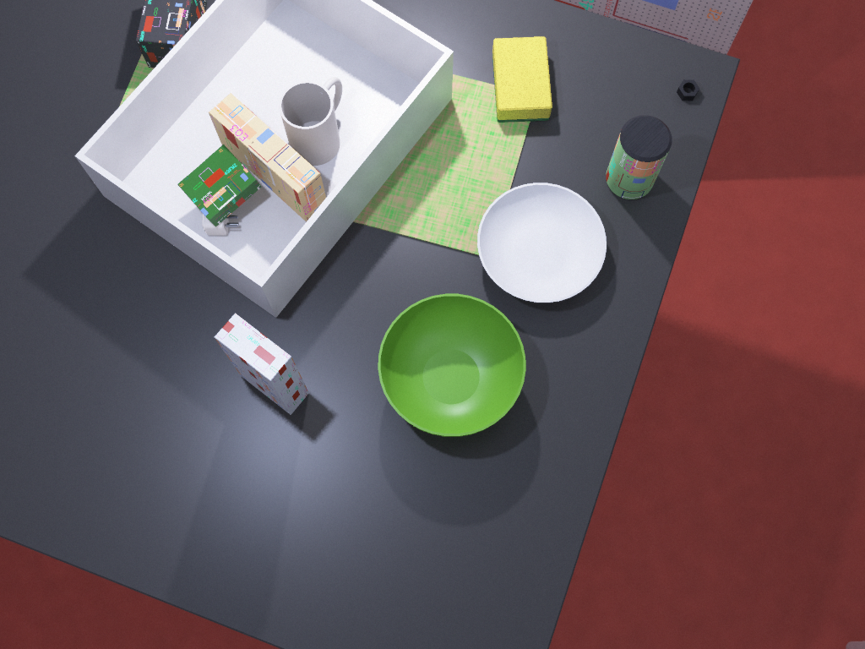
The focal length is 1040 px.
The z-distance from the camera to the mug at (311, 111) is 142 centimeters.
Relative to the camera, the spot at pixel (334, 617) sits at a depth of 125 centimeters.
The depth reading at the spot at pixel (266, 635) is 125 centimeters.
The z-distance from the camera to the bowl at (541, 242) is 139 centimeters.
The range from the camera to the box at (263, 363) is 117 centimeters.
